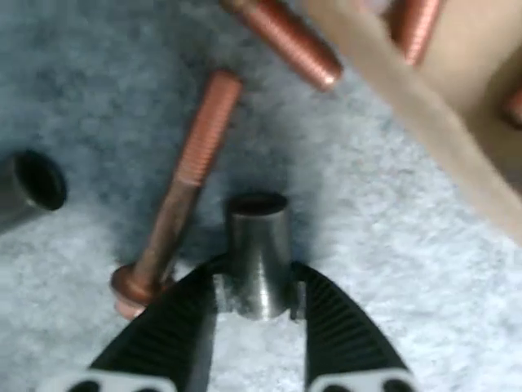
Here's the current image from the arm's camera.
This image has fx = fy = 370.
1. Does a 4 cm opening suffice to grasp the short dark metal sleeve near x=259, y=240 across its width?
Yes.
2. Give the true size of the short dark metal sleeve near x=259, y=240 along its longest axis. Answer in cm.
Approx. 3.6 cm.
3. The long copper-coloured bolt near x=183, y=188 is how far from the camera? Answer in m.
Approx. 0.102 m.
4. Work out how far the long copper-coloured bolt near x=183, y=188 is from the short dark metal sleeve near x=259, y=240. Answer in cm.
Approx. 2.6 cm.
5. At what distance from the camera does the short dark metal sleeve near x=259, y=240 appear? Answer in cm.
Approx. 9.7 cm.
